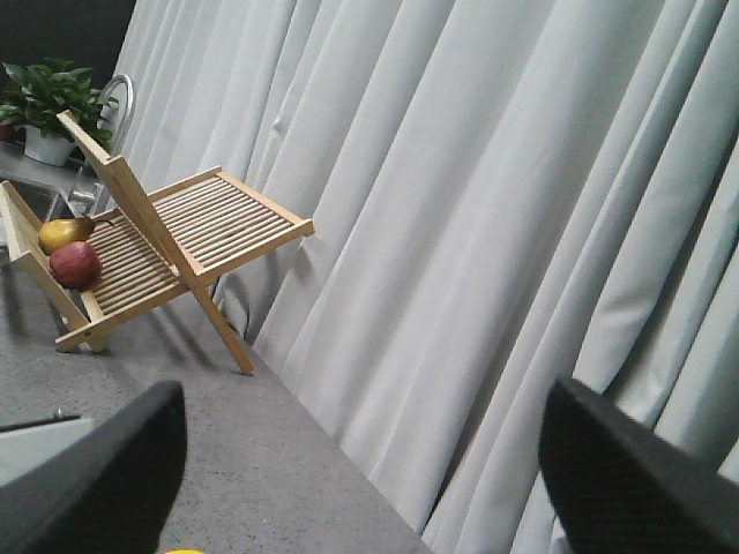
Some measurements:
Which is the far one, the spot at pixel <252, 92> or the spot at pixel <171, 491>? Depth comparison of the spot at pixel <252, 92> and the spot at pixel <171, 491>: the farther is the spot at pixel <252, 92>.
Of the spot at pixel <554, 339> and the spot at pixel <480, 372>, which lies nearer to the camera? From the camera's viewpoint, the closer of the spot at pixel <554, 339> and the spot at pixel <480, 372> is the spot at pixel <554, 339>.
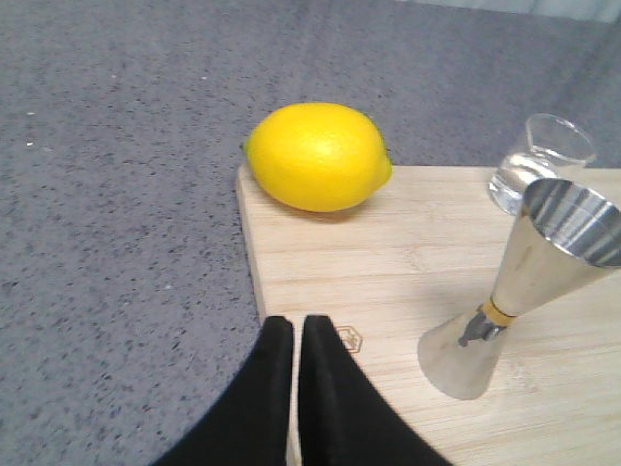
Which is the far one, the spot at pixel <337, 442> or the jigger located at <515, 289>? Depth comparison of the spot at pixel <337, 442> and the jigger located at <515, 289>: the farther is the jigger located at <515, 289>.
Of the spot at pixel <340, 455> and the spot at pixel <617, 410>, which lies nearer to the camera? From the camera's viewpoint, the closer of the spot at pixel <340, 455> and the spot at pixel <617, 410> is the spot at pixel <340, 455>.
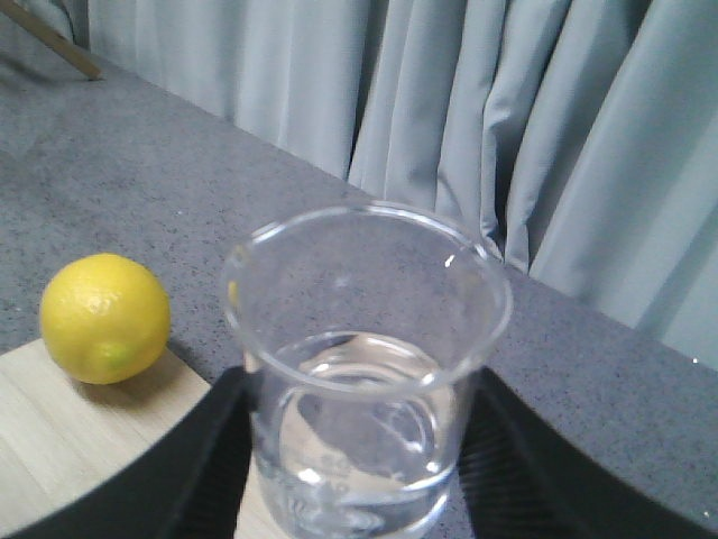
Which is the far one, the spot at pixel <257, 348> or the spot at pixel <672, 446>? Depth comparison of the spot at pixel <257, 348> and the spot at pixel <672, 446>: the farther is the spot at pixel <672, 446>.
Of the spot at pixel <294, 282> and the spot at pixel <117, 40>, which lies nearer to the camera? From the camera's viewpoint, the closer of the spot at pixel <294, 282> and the spot at pixel <117, 40> is the spot at pixel <294, 282>.
